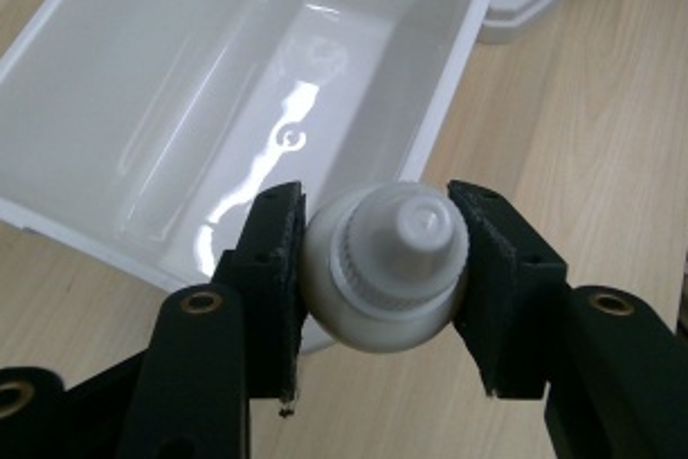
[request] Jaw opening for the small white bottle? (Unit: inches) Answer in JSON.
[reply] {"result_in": 1.1}
